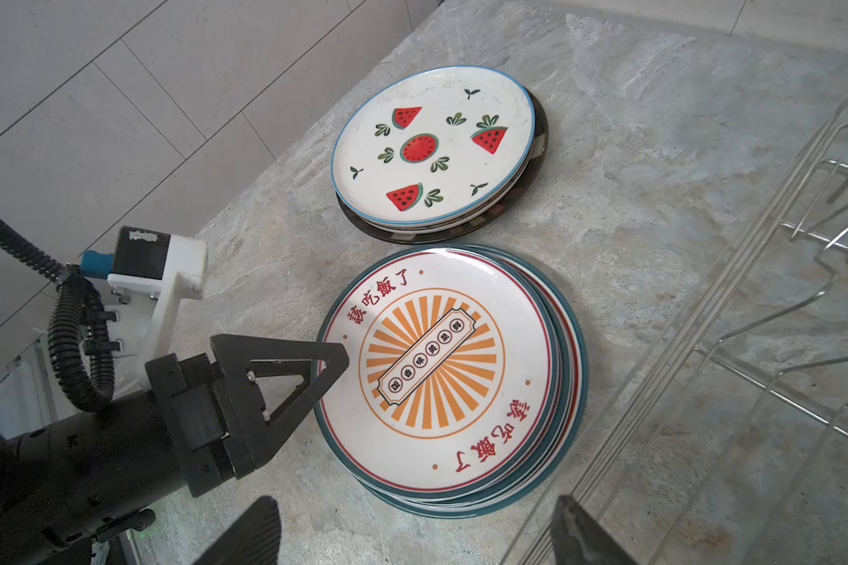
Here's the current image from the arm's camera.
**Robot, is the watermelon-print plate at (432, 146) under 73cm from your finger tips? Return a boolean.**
true

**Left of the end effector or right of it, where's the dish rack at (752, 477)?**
Right for the dish rack at (752, 477).

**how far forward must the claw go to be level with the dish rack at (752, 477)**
About 8.5cm, forward only.

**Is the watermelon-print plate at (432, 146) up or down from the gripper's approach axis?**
You'd move up.

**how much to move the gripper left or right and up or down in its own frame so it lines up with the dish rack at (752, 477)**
Move the gripper 21.1cm to the right and 9.0cm down.

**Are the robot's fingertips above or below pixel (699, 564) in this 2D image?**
The robot's fingertips appear above pixel (699, 564) in the 2D image.

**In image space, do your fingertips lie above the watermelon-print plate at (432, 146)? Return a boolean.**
False.

